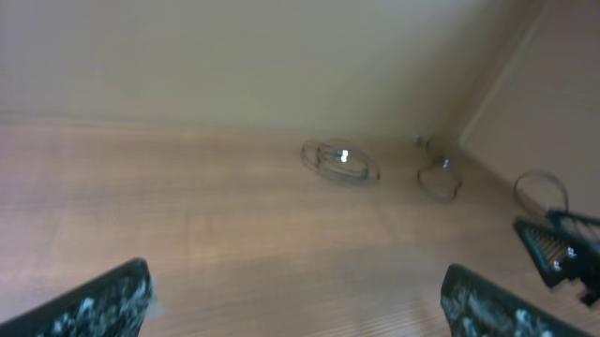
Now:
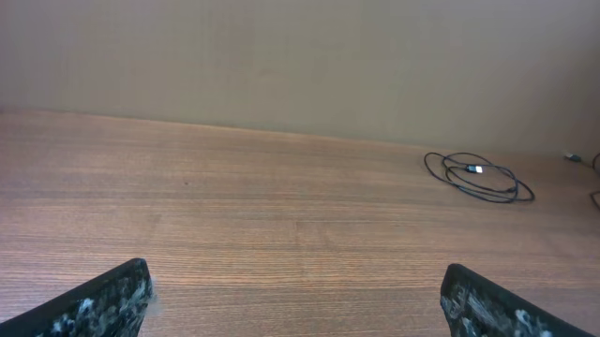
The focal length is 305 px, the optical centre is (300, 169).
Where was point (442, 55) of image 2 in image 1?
[315, 60]
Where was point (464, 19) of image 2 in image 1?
[332, 32]
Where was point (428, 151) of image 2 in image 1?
[308, 138]
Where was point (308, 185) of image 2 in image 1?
[199, 178]
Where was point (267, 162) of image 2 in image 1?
[162, 157]
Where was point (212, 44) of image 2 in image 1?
[97, 43]
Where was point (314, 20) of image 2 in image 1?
[200, 26]
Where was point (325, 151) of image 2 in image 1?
[217, 143]
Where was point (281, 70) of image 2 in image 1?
[172, 69]
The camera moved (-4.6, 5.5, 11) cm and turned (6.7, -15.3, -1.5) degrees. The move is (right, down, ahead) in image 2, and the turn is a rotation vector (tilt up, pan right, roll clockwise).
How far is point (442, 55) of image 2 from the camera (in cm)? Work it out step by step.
Same point in image 1: (315, 60)
Lens distortion: small
Without the rotation = (315, 60) rotated by (-6.7, 15.3, 1.5) degrees = (400, 96)
Shift in x = 400 - 442 = -42 px
Pixels from centre = 400 - 300 = 100 px
Depth = (focal length * move right - pixels from centre * move ahead) / shift = (305 * (-4.6) - 100 * 11) / (-42) = (-1403 - 1100) / (-42) = -2503 / (-42) = 59.6 cm
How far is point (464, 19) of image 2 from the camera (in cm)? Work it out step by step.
Same point in image 1: (332, 32)
Lens distortion: small
Without the rotation = (332, 32) rotated by (-6.7, 15.3, 1.5) degrees = (419, 68)
Shift in y = 68 - 19 = 49 px
Pixels from centre = 68 - 169 = -101 px
Depth = (focal length * move down - pixels from centre * move ahead) / shift = (305 * 5.5 - (-101) * 11) / 49 = (1677.5 - (-1111)) / 49 = 2788.5 / 49 = 56.9 cm
